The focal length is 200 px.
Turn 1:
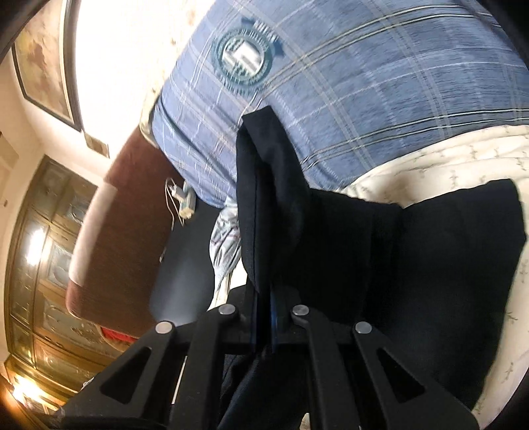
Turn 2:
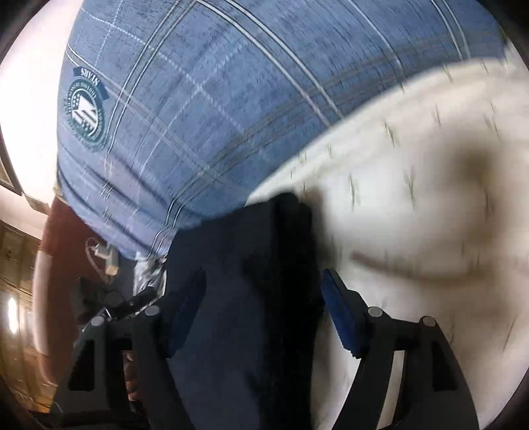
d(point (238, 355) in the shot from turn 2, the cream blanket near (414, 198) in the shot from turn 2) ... 16.2 cm
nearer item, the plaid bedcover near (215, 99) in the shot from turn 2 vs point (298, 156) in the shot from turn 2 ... the plaid bedcover near (215, 99) in the shot from turn 2
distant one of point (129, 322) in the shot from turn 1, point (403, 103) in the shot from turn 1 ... point (129, 322) in the shot from turn 1
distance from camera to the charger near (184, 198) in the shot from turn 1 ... 72.9 cm
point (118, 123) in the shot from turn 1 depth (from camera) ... 96.9 cm
